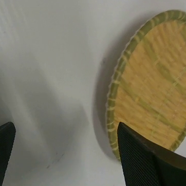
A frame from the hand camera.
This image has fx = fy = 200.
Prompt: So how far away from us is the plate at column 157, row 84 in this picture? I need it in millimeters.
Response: 237 mm

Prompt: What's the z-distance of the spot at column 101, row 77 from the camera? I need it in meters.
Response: 0.193 m

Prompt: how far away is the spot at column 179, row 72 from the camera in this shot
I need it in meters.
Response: 0.258 m

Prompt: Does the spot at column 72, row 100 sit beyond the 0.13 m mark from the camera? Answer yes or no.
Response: yes

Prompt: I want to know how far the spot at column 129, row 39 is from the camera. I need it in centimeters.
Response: 20.6 cm

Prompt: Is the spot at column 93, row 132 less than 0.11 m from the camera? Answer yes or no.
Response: no

